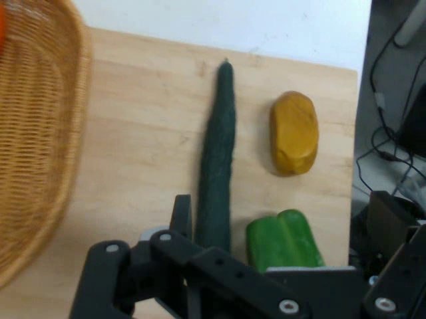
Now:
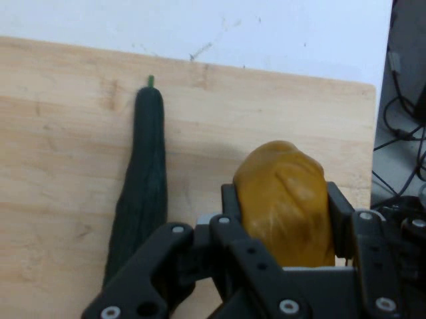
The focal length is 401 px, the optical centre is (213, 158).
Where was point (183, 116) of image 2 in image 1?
[242, 82]
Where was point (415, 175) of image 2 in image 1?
[399, 190]
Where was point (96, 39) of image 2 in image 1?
[189, 40]
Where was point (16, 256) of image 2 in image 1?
[147, 152]
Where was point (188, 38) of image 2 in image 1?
[243, 42]
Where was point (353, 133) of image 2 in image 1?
[343, 96]
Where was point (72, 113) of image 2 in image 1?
[178, 77]
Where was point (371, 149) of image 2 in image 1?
[354, 105]
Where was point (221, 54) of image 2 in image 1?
[263, 52]
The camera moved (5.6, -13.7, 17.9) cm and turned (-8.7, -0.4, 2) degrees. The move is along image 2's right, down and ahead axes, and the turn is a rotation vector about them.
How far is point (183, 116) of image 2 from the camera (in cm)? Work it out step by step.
In image 1: (242, 82)
Lens distortion: small
With the camera's turn undone = (242, 82) rotated by (8.7, 0.4, -2) degrees = (242, 15)
Disparity in y = 15 − 116 = -101 px
Pixels from centre = 15 − 158 = -143 px
Depth = (focal length × move down − pixels from centre × move ahead) / disparity = (401 × (-13.7) − (-143) × 17.9) / (-101) = (-5493.7 − (-2559.7)) / (-101) = -2934 / (-101) = 29.0 cm
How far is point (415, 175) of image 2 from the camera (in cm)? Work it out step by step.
In image 1: (399, 190)
Lens distortion: small
With the camera's turn undone = (399, 190) rotated by (8.7, 0.4, -2) degrees = (402, 122)
Disparity in y = 122 − 175 = -53 px
Pixels from centre = 122 − 158 = -36 px
Depth = (focal length × move down − pixels from centre × move ahead) / disparity = (401 × (-13.7) − (-36) × 17.9) / (-53) = (-5493.7 − (-644.4)) / (-53) = -4849.3 / (-53) = 91.5 cm
